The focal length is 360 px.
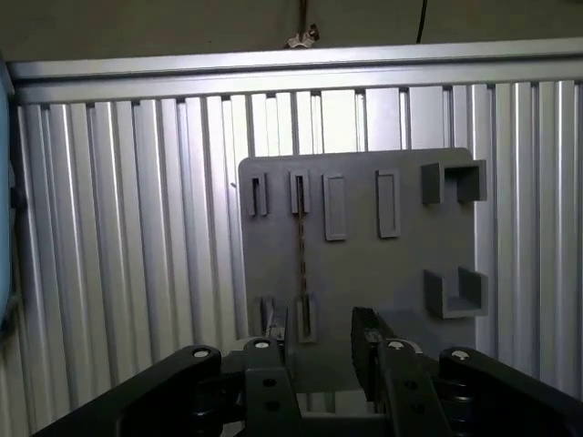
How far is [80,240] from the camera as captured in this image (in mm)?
322

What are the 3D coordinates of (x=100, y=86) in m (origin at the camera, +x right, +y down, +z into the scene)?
(-0.168, -0.119, 0.313)

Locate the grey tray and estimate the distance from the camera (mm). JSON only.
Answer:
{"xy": [364, 274], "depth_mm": 321}

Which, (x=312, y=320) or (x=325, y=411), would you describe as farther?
(x=325, y=411)

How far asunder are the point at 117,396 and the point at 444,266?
299mm

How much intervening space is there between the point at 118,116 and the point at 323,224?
0.667 feet

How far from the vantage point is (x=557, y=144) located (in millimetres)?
323

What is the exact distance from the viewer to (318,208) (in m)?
0.315

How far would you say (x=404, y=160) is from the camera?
31.4cm

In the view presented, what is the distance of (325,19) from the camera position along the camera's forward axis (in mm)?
1003

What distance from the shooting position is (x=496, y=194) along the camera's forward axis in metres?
0.326

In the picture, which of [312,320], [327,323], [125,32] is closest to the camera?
[312,320]

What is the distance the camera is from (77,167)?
317mm

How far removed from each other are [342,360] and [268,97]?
24.6 centimetres

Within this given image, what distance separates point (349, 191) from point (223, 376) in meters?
0.232

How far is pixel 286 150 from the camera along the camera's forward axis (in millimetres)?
319

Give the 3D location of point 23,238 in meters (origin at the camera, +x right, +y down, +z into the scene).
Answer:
(-0.241, 0.014, 0.319)

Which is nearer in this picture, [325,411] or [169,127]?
[169,127]
